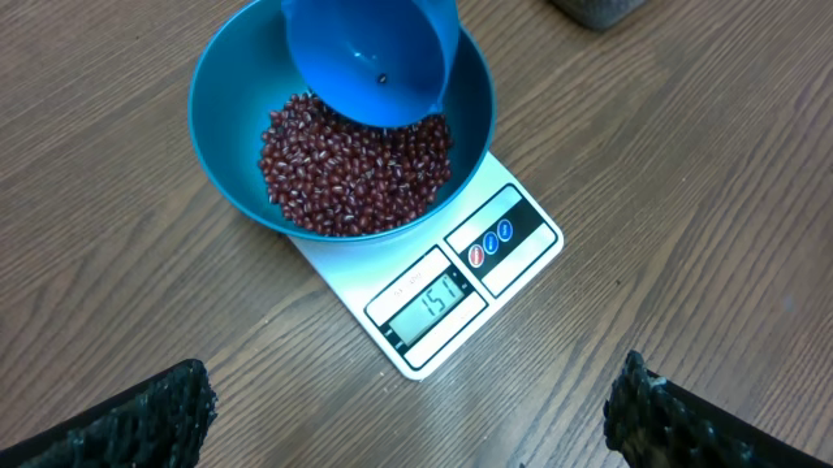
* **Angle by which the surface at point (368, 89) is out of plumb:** 63°
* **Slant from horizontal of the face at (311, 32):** 65°
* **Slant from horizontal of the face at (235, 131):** 75°
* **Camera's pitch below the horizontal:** 72°
